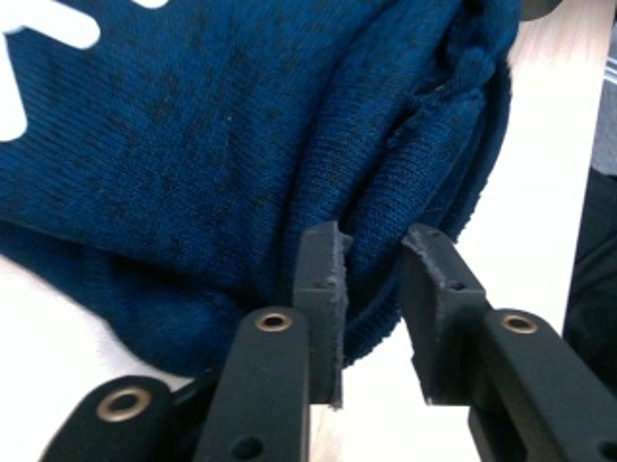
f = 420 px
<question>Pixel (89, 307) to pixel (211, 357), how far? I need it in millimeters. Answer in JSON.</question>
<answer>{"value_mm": 48}</answer>
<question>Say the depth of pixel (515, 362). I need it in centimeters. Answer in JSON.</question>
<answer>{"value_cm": 5.8}</answer>
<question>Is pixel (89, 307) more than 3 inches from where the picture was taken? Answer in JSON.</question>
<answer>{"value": true}</answer>
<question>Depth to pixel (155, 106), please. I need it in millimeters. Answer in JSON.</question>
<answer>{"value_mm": 123}</answer>
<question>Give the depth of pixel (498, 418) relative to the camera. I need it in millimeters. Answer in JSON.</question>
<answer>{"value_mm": 66}</answer>
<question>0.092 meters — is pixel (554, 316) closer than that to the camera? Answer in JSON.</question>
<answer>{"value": false}</answer>
